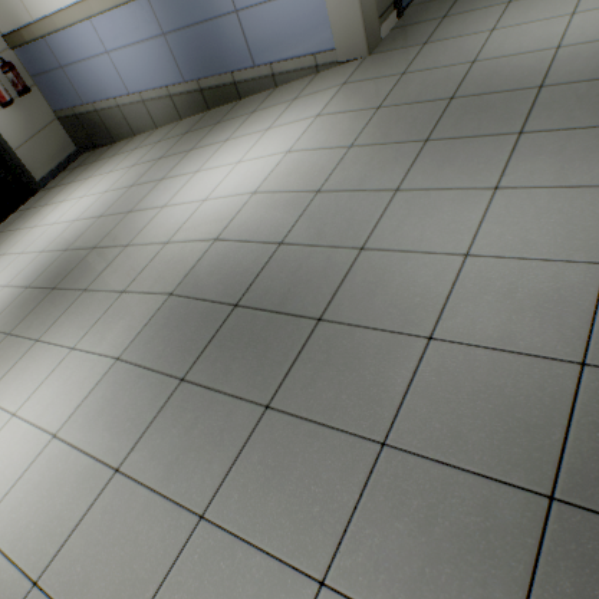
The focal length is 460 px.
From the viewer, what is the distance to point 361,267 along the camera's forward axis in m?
2.33

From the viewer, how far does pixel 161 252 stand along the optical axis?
316 cm

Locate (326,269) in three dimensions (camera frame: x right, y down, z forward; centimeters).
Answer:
(13, -14, 240)

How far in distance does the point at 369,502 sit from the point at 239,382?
30.9 inches

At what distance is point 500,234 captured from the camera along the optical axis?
221cm

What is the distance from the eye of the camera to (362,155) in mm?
3116

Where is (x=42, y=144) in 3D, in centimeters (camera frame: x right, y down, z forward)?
(-387, -230, 674)

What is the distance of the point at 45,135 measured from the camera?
6764 millimetres

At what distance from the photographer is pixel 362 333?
2.01 m

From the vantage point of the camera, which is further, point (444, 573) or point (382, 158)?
point (382, 158)

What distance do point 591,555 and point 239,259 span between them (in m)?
2.06

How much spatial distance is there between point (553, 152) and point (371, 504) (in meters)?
2.01

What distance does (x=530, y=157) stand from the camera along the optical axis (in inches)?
101

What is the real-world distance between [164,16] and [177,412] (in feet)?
15.1

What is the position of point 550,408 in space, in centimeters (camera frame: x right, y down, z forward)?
(80, 36, 155)

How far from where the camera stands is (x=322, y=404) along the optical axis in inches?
71.0

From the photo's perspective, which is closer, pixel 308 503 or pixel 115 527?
pixel 308 503

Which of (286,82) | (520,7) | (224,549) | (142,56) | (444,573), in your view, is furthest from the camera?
(142,56)

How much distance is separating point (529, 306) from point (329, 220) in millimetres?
1191

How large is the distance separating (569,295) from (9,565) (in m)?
2.43

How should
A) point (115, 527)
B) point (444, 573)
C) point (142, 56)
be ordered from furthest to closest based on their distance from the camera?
point (142, 56)
point (115, 527)
point (444, 573)

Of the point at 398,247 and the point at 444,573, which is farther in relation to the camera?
the point at 398,247

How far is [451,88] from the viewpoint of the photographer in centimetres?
339
